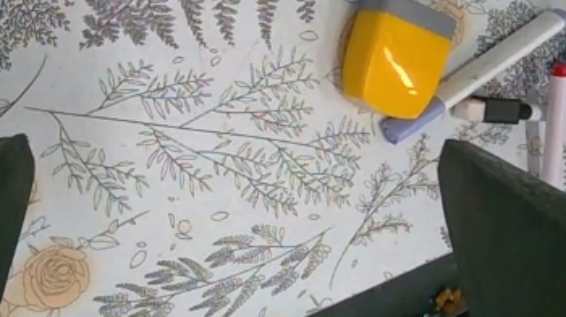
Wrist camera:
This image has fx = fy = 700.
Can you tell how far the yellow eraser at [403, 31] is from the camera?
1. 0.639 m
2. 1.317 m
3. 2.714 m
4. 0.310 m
4
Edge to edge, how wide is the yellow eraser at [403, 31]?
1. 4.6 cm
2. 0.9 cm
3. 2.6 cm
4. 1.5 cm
1
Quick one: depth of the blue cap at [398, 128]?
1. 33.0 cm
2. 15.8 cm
1
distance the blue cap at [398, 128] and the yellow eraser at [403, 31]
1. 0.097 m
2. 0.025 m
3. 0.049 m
3
